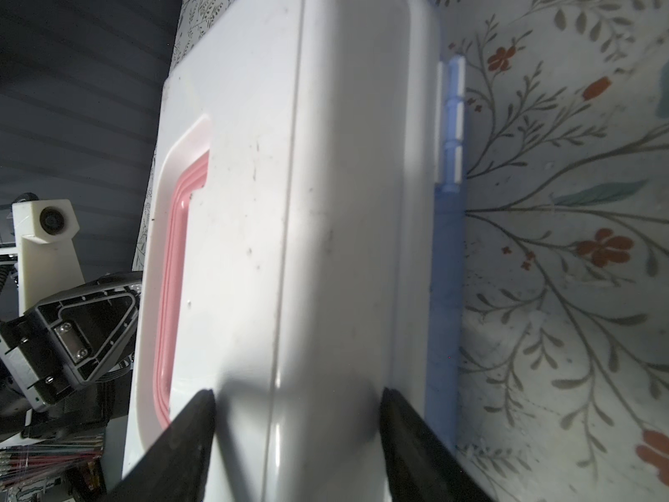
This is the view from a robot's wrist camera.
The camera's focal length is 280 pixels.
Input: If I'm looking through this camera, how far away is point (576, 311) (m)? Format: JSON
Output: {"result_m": 0.140}
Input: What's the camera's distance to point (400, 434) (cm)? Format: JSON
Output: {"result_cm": 8.2}
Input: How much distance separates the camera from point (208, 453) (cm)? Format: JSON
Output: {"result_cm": 7.2}
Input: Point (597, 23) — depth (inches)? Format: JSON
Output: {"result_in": 5.7}
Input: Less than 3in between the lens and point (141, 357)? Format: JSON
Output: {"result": false}
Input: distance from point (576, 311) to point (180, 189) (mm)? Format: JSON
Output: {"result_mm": 198}
